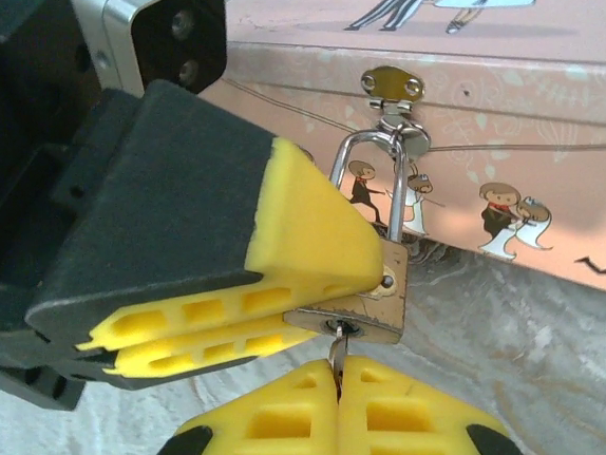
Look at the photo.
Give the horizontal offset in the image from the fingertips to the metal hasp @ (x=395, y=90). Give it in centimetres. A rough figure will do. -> right by 2 cm
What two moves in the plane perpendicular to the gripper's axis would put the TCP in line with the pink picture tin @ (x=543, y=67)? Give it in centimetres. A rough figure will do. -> right by 6 cm / up by 6 cm
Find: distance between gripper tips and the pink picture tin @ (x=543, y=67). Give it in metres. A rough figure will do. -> 0.10 m
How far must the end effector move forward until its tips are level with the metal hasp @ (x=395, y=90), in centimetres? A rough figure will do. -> 7 cm
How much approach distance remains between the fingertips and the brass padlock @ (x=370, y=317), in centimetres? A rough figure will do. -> 1 cm
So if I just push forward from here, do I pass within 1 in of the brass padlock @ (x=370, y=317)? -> yes
